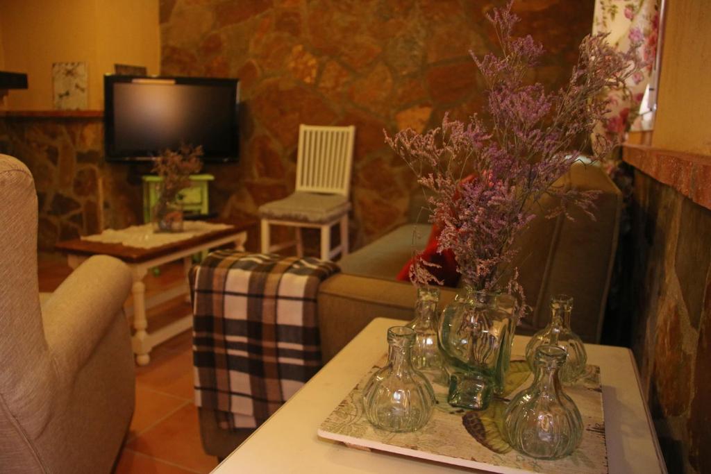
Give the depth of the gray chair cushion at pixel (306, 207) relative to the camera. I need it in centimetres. The range from the camera to the gray chair cushion at pixel (306, 207) is 406.4 centimetres.
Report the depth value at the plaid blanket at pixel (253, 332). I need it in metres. From the viewpoint of this photo, the plaid blanket at pixel (253, 332) is 2.191 metres away.
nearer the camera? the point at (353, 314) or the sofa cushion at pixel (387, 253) Between the point at (353, 314) and the sofa cushion at pixel (387, 253), the one closer to the camera is the point at (353, 314).
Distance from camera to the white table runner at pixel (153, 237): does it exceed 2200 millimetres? Yes.
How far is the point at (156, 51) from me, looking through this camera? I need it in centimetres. In this image, the depth of the point at (156, 51) is roughly 478.2 centimetres.
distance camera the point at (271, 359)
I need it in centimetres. Along the camera's viewing axis, the point at (271, 359) is 219.2 centimetres out.
